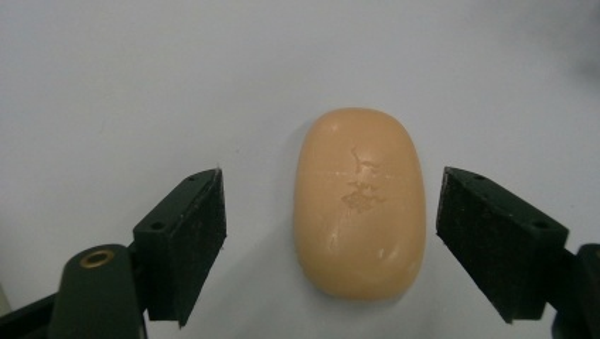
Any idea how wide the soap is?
5.6 cm
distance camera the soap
12.7 cm
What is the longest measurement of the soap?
8.8 cm
